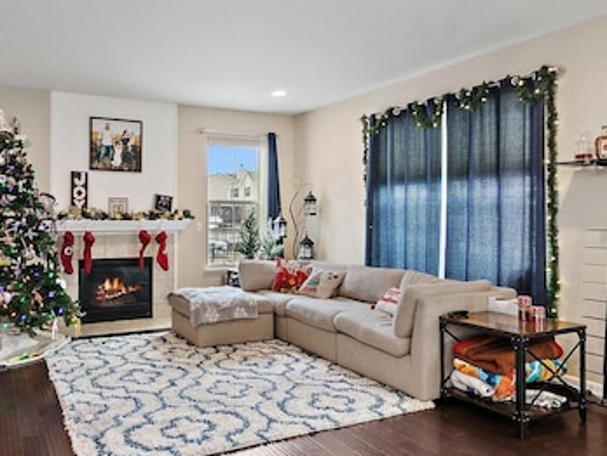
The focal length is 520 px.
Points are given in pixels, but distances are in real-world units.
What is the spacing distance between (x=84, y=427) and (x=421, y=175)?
3.93 m

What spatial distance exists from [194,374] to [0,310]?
1.79 meters

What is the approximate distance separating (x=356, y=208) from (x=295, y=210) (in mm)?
1199

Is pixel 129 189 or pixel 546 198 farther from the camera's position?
pixel 129 189

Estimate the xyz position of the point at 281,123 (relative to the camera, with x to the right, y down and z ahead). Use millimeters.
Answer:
(-335, -1484, 7409)

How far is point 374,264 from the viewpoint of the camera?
6.12m

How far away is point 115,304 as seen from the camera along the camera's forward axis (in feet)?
19.8

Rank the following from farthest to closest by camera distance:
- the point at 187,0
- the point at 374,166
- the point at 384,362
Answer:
the point at 374,166
the point at 384,362
the point at 187,0

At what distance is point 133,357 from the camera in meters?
4.70

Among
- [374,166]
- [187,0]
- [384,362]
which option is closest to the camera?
[187,0]

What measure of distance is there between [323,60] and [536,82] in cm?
176

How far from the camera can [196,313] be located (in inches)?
199

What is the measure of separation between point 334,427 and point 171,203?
395 centimetres

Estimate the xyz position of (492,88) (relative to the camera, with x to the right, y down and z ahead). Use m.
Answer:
(1.61, -1.22, 4.84)

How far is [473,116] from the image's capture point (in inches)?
198

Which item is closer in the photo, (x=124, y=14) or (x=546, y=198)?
(x=124, y=14)

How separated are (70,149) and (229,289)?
8.09ft

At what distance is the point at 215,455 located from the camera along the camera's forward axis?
2.91 metres

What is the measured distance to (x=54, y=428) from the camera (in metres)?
3.10

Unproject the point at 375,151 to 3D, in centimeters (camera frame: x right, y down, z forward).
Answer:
(78, -87, 610)

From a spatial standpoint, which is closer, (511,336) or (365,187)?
(511,336)

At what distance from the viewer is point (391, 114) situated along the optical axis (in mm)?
5884

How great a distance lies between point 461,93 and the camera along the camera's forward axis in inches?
200
